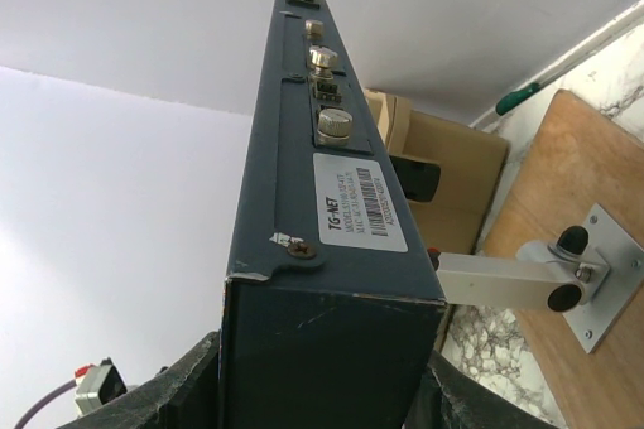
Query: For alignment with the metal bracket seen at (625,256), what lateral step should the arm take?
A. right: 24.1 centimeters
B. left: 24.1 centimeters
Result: A
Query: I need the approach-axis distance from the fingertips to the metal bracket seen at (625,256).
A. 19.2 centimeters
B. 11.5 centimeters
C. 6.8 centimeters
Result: A
